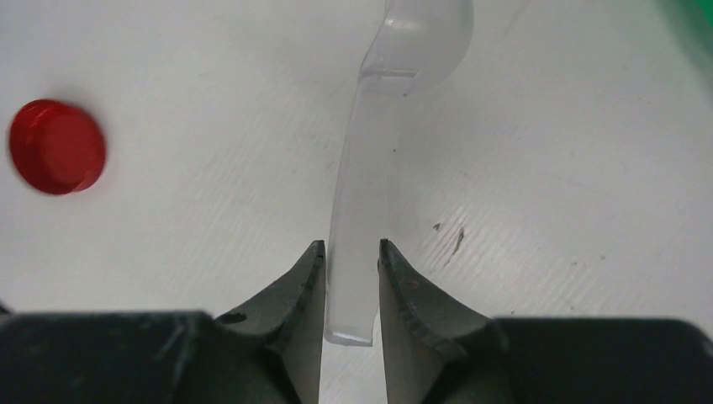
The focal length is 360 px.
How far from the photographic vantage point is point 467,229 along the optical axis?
0.226 meters

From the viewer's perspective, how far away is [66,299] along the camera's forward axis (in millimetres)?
265

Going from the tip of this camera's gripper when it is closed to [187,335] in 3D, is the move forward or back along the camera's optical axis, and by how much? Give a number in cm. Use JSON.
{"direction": "back", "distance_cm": 11.5}

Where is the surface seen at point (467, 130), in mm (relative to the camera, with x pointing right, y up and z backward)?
(66, 45, -219)

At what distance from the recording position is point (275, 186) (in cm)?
23.7

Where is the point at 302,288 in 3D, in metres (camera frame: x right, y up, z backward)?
(-0.014, -0.021, -0.094)

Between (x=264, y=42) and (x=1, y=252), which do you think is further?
(x=1, y=252)

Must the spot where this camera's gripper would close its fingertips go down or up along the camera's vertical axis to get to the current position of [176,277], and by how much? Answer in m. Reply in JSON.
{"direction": "down", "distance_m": 0.033}

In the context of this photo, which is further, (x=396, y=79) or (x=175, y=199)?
(x=175, y=199)

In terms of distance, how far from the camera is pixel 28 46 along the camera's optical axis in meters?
0.247

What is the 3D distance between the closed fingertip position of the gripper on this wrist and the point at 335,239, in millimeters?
83

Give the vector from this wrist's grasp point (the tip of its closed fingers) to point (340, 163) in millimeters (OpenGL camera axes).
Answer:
(-9, 44, -80)

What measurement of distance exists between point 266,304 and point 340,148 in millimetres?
158

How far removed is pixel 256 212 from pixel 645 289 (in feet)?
0.808

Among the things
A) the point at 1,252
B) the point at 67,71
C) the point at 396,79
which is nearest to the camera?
the point at 396,79

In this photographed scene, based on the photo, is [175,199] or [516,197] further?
[175,199]

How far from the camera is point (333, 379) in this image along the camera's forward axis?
247mm

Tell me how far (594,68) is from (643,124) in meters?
0.043

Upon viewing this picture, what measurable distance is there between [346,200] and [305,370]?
15.1 centimetres

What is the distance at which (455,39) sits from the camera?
21.4 cm

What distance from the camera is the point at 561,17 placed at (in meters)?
0.206

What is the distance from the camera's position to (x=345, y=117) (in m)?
0.227

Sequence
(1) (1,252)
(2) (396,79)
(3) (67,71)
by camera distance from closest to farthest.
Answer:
1. (2) (396,79)
2. (3) (67,71)
3. (1) (1,252)

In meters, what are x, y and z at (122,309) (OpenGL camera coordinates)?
(-0.170, -0.075, -0.260)

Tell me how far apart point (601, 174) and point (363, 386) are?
0.201 m

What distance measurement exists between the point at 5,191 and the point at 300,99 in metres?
0.229

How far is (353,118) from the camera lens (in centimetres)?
22.6
